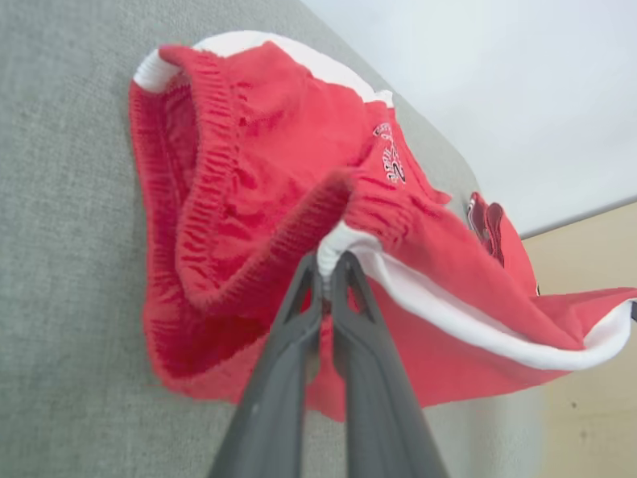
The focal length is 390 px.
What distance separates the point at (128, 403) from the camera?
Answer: 13.6 centimetres
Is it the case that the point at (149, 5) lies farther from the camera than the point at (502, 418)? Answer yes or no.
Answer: No
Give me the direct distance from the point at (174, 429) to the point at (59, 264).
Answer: 7.4 centimetres
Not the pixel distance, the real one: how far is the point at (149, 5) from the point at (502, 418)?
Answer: 49.7 centimetres
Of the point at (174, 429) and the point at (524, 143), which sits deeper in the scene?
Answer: The point at (524, 143)
